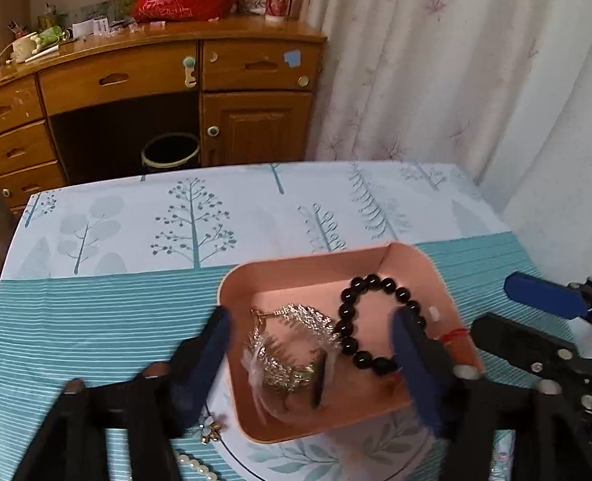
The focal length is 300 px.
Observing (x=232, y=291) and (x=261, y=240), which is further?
(x=261, y=240)

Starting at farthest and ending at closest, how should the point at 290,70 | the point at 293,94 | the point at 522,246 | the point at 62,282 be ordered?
the point at 293,94 → the point at 290,70 → the point at 522,246 → the point at 62,282

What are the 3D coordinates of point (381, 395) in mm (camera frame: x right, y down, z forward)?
(66, 121, 204)

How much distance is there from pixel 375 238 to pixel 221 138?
0.70 meters

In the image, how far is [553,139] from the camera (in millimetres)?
264

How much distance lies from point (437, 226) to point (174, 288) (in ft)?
0.99

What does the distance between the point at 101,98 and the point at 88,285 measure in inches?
27.10

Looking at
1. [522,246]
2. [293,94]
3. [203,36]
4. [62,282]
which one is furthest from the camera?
[293,94]

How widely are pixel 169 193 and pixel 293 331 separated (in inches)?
8.09

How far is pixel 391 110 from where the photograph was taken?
0.56 m

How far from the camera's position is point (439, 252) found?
313 mm

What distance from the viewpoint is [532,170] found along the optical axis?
12.24 inches

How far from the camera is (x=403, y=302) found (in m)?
0.26

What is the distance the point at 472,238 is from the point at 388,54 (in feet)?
1.28

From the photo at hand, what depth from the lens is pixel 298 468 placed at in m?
0.16

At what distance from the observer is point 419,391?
7.8 cm

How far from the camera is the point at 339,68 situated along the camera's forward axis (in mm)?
676

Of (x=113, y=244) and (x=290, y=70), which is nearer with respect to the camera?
(x=113, y=244)

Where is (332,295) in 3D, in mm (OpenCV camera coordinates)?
(32, 48, 258)

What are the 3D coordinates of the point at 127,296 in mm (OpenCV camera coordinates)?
(-147, 49, 229)

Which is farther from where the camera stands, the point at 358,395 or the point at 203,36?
the point at 203,36

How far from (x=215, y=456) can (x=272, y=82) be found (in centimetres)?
84.7

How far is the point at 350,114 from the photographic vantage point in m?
0.70
